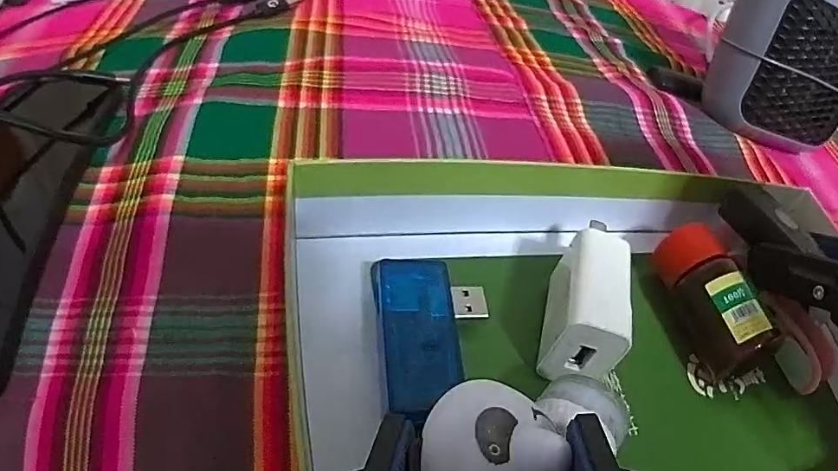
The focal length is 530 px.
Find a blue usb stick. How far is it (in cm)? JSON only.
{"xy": [418, 328], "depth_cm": 14.9}
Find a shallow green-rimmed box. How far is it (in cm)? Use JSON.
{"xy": [487, 177], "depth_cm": 17.6}
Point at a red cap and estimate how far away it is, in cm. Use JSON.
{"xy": [690, 249], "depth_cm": 18.6}
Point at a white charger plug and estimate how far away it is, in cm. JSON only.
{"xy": [587, 311], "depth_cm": 14.5}
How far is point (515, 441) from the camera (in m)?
0.108
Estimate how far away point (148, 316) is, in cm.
14.5
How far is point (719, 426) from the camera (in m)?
0.173
